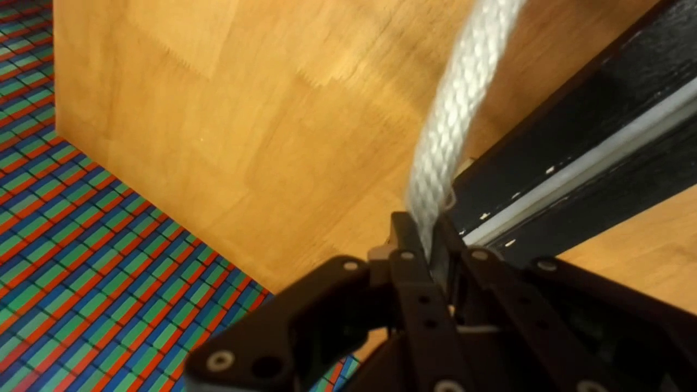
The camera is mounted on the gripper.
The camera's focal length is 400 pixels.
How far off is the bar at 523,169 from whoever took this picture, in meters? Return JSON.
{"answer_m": 0.195}

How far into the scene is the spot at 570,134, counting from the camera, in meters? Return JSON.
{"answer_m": 0.176}

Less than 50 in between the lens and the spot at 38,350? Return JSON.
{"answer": true}

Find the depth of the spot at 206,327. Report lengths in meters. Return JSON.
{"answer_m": 0.719}

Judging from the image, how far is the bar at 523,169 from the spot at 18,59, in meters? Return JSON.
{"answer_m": 1.016}

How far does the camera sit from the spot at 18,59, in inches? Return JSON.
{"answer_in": 32.1}

